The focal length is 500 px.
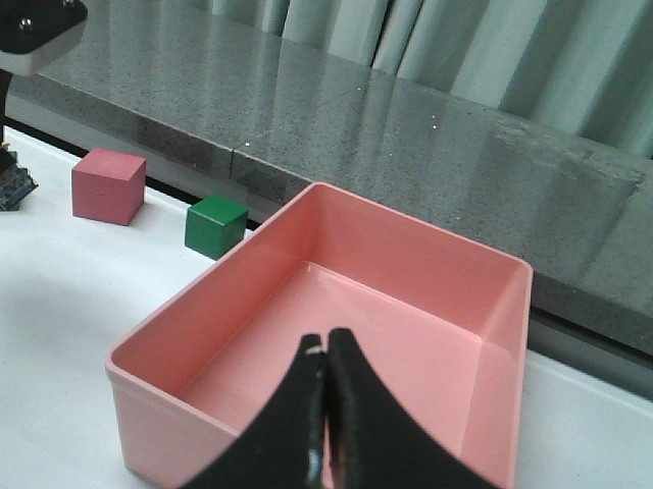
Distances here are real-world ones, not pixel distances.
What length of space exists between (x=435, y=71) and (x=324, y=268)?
0.708 m

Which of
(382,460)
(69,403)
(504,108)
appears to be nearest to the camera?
(382,460)

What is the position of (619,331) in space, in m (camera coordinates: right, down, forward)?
(0.291, 0.097, 0.498)

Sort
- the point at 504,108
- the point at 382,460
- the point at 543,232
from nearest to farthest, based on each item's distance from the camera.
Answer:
the point at 382,460, the point at 543,232, the point at 504,108

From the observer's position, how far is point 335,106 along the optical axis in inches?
32.14

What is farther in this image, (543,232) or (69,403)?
(543,232)

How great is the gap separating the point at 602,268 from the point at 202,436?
460 millimetres

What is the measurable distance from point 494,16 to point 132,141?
0.794 meters

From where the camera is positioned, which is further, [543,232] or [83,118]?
[83,118]

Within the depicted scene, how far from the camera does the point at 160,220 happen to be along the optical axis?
0.597 meters

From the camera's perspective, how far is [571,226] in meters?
0.626

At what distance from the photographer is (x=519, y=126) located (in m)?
0.985

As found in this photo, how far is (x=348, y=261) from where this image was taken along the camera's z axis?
563mm

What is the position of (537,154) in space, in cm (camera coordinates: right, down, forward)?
(36.1, -13.3, 85.3)

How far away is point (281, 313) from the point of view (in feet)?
1.629

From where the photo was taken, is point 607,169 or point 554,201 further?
point 607,169

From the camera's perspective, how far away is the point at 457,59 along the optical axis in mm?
1111

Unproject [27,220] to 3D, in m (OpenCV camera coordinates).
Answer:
(-0.318, -0.013, 0.544)

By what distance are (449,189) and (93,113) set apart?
457 mm

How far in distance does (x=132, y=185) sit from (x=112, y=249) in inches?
2.91

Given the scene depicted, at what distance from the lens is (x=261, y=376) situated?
423mm

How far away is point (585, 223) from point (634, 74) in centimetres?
53.1

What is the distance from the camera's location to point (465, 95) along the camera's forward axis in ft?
3.641
